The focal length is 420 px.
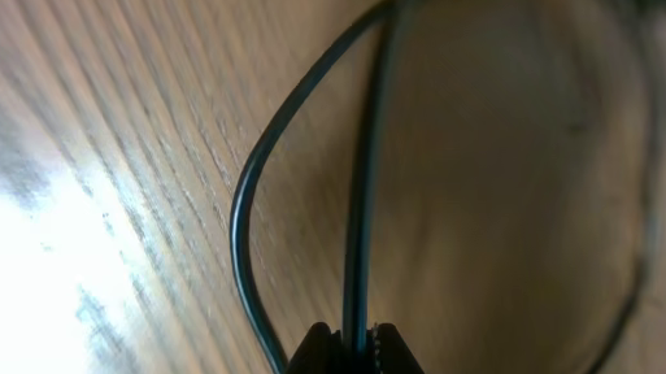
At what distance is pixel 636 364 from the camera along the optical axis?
0.676ft

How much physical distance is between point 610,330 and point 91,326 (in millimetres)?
226

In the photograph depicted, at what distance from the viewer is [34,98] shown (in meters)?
0.129

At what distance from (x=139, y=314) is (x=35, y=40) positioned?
0.090m

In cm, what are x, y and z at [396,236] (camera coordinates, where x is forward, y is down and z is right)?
(16.2, 1.9, 2.5)

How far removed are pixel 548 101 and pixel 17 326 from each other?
209 mm

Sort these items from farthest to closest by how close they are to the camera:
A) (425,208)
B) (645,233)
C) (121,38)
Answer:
1. (645,233)
2. (425,208)
3. (121,38)

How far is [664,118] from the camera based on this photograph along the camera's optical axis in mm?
190

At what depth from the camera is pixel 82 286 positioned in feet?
0.455

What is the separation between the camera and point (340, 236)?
158 mm

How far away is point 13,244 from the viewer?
0.133 metres

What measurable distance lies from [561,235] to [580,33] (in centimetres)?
8.7

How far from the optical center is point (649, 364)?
8.21 inches

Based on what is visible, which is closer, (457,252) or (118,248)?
(118,248)

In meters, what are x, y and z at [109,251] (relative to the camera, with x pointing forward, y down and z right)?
(0.139, 0.021, -0.072)

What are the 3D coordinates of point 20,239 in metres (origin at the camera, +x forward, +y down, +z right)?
(0.133, 0.016, -0.096)

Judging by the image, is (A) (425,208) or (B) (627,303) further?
(B) (627,303)

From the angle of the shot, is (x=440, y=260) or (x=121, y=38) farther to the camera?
(x=440, y=260)

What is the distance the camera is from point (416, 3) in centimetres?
15.4

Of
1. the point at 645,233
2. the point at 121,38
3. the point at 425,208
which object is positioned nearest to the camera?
the point at 121,38

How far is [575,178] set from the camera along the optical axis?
18.1 cm

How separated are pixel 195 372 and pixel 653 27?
0.783 ft

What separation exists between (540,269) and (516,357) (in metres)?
0.042
